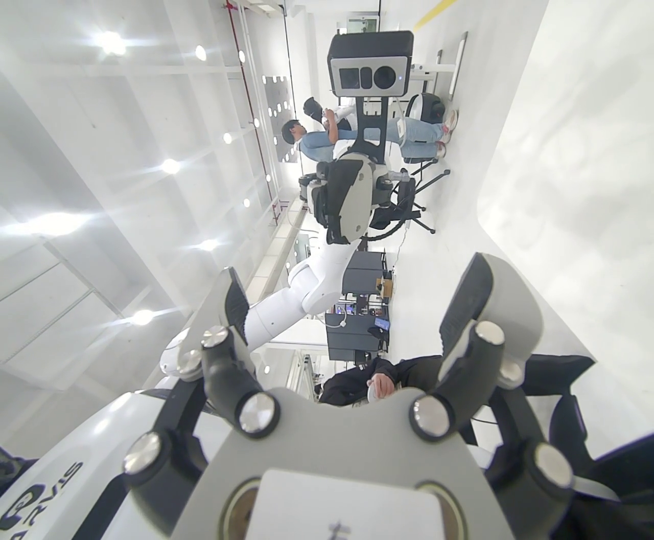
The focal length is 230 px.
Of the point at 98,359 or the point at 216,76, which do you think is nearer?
the point at 98,359

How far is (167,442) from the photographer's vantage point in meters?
0.055

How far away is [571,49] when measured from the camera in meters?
0.235

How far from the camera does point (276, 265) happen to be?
6.286 m

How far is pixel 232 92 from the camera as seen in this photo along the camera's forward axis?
5.386m

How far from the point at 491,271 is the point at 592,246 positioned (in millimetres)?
206

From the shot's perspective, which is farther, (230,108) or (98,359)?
(230,108)

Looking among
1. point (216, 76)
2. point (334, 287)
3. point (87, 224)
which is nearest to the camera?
point (334, 287)

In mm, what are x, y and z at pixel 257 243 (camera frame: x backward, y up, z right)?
(-6333, 247, -2476)

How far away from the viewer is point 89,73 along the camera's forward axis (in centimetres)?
290.4

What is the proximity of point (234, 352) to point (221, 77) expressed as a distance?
681.6 centimetres

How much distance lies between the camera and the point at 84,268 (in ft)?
9.685

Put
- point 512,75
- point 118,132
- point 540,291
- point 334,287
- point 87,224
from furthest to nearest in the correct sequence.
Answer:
1. point 118,132
2. point 87,224
3. point 512,75
4. point 334,287
5. point 540,291

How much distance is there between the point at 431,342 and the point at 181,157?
16.649 ft

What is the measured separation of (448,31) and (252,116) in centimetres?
543.5

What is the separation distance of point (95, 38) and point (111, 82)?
1.629ft

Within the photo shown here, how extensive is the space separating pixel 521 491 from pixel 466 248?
1.959 meters

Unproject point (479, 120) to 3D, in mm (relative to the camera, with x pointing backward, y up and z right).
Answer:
(-1673, 967, 973)

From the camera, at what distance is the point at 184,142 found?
165.58 inches

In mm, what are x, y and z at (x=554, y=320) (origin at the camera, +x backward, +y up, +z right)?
(-979, -293, 891)

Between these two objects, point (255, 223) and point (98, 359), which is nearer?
point (98, 359)

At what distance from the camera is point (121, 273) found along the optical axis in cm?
337.7

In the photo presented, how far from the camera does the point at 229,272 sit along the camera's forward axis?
108 mm
